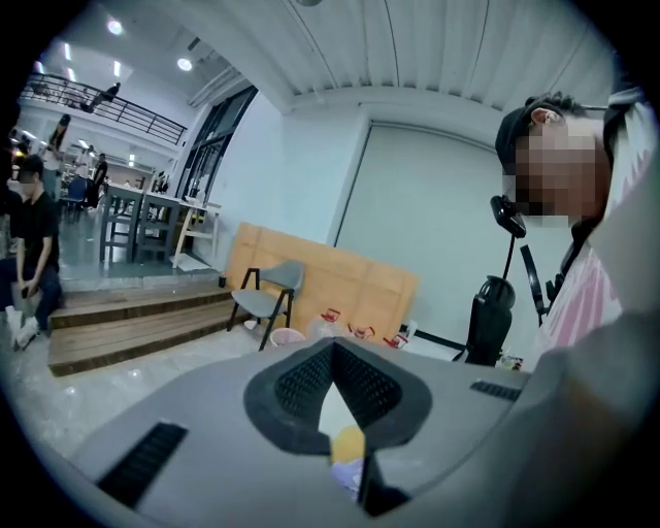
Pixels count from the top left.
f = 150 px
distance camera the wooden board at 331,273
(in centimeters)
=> 118.8 cm
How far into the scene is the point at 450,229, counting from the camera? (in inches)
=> 41.3 in
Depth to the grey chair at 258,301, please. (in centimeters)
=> 102.1 cm
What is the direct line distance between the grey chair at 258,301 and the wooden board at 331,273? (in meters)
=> 0.575 m
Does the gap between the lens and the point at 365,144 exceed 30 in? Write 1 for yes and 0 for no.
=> 1
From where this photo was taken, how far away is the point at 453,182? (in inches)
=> 39.8 in
